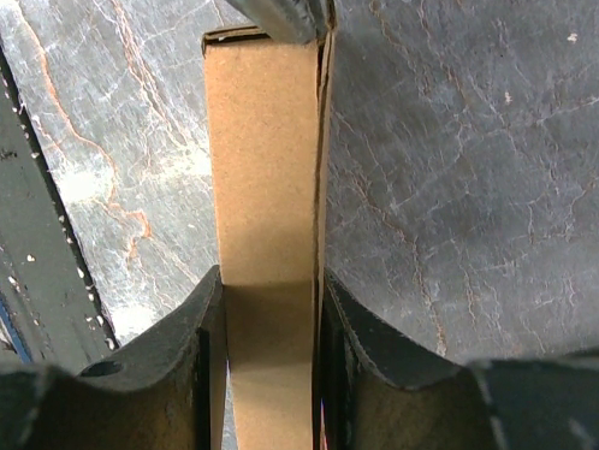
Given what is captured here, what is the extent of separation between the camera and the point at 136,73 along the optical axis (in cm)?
18.8

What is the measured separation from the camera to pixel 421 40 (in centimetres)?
16.6

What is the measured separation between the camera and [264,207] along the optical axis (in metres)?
0.112

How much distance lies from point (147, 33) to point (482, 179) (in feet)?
0.467

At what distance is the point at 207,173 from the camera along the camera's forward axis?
0.201m

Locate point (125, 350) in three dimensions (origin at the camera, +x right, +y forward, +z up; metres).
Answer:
(-0.031, 0.083, -0.023)

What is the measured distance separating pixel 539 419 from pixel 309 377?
0.104m

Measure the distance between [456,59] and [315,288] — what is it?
0.101 m

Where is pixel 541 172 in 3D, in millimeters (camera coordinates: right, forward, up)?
(90, 177, 19)

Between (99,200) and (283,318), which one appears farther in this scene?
(99,200)

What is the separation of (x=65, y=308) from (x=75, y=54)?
0.434ft

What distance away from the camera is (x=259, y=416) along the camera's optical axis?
0.140m

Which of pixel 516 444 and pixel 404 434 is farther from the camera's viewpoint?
pixel 404 434

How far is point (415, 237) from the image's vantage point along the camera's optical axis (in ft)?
0.643

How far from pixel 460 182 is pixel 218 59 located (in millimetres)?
119

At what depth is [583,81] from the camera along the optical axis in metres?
0.162

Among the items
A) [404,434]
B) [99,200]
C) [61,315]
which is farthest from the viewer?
[61,315]

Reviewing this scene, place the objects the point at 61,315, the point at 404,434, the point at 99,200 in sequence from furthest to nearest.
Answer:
the point at 61,315 → the point at 99,200 → the point at 404,434

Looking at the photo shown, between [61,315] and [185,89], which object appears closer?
[185,89]

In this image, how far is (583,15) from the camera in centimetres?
15.5

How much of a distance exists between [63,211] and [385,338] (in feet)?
0.616

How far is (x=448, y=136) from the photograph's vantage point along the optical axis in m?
0.178

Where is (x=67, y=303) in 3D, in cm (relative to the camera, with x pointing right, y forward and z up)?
(-12.3, 24.4, -4.2)
